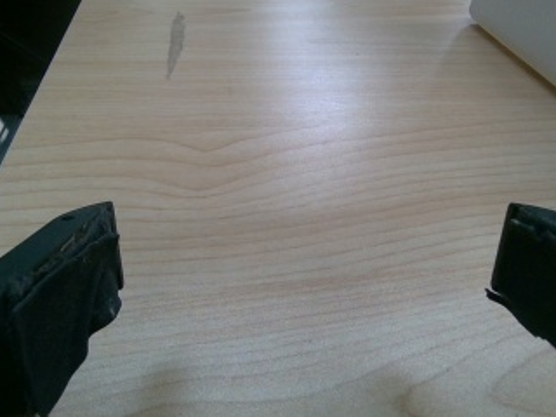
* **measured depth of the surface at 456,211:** 16.1 centimeters
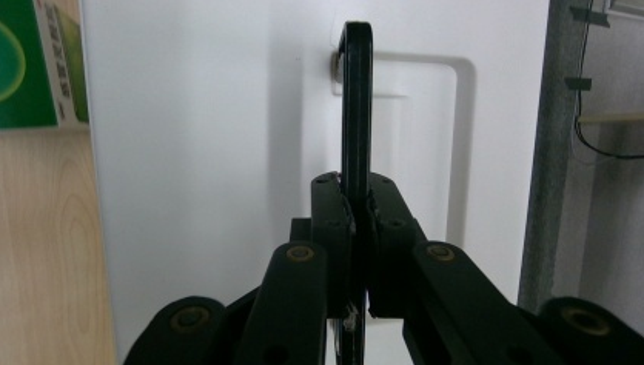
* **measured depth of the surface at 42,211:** 27.8 centimeters
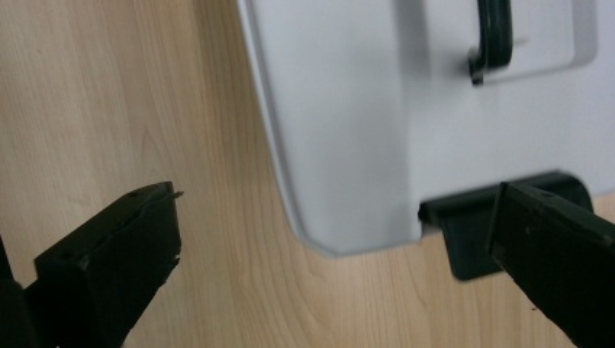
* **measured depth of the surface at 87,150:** 25.0 centimeters
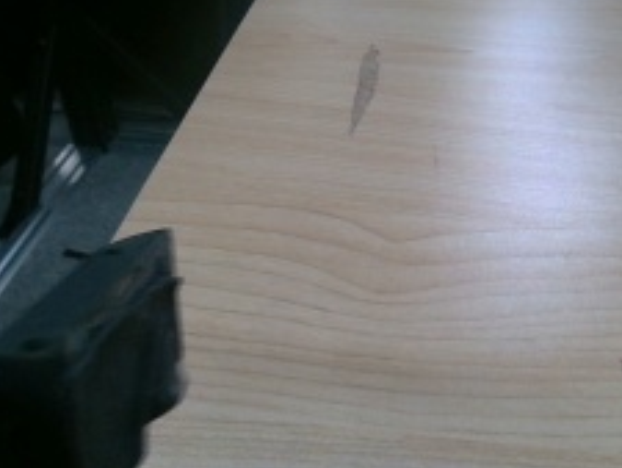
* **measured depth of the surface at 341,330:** 17.0 centimeters
